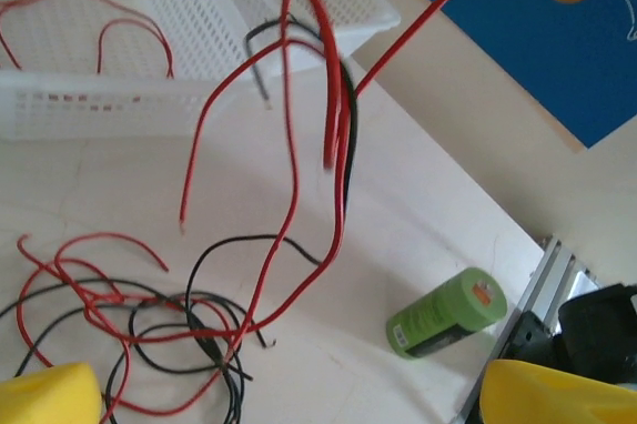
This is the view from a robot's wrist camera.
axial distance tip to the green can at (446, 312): 0.233 m.
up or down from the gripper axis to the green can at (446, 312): Down.
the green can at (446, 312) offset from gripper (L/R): Right by 0.136 m.
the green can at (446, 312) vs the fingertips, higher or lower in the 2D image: Higher.
